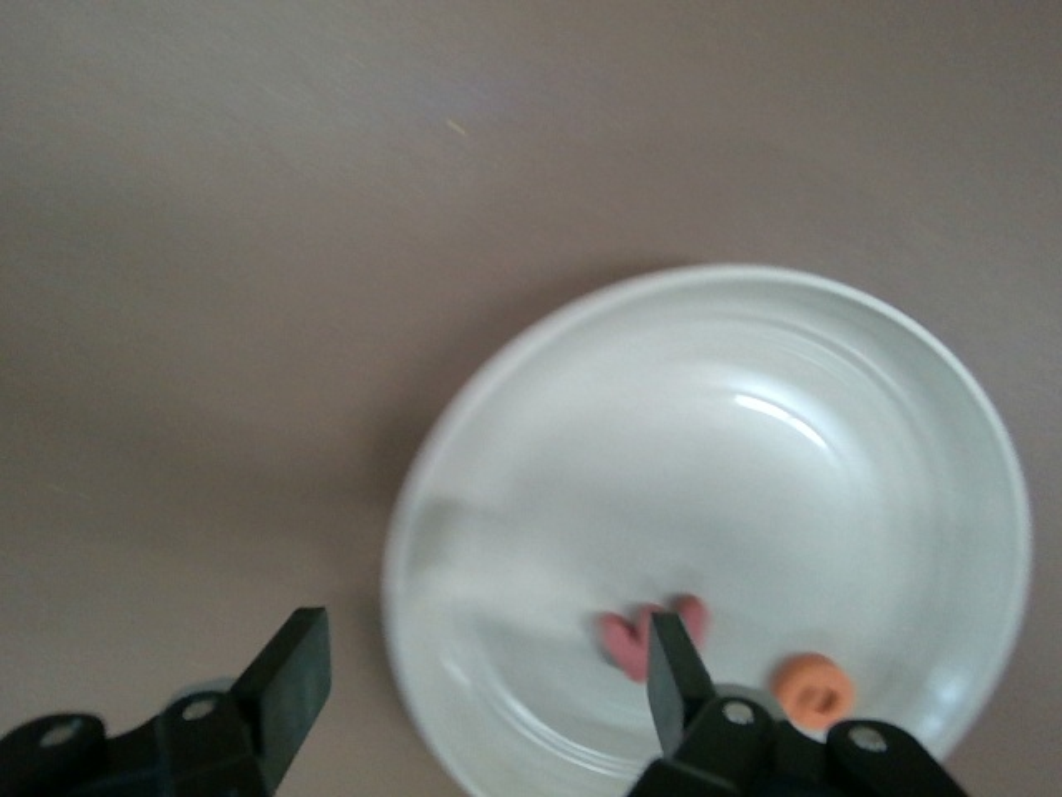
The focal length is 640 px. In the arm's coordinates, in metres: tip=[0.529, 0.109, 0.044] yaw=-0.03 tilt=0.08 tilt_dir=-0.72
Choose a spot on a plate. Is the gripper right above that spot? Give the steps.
Plate: pixel (750, 439)
Spot straight below the gripper: (491, 565)
Gap right in the picture: about 0.084 m
Gap up in the picture: about 0.039 m
Picture right, in the arm's axes = (cos(yaw), sin(yaw)) = (cos(-0.03), sin(-0.03)) = (1.000, -0.030)
Picture up, in the arm's axes = (-sin(yaw), cos(yaw)) = (0.030, 1.000)
Move = gap right * picture right + gap up * picture up = 0.084 * (1.000, -0.030) + 0.039 * (0.030, 1.000) = (0.085, 0.036) m
New position = tip + move = (0.529, 0.109) + (0.085, 0.036) = (0.614, 0.145) m
Distance to move = sqrt(0.085^2 + 0.036^2) = 0.092 m
Lined up (within 0.02 m)? 0.092 >= 0.02, so no
